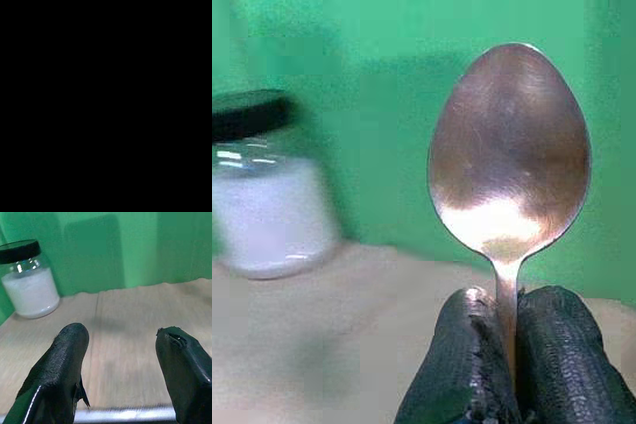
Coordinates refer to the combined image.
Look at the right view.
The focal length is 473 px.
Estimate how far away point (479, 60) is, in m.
0.12
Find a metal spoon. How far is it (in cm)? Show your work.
Position in the image: (508, 152)
Opposite edges: (428, 178), (565, 231)
Size in the image = √((565 − 428)² + (231 − 178)²) = 147 px
Physical size ≈ 3.7 cm
Distance = focal length × physical size / size in the image = 473 × 3.7 / 147 = 11.9 cm
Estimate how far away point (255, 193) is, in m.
0.41
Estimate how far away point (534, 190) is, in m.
0.11
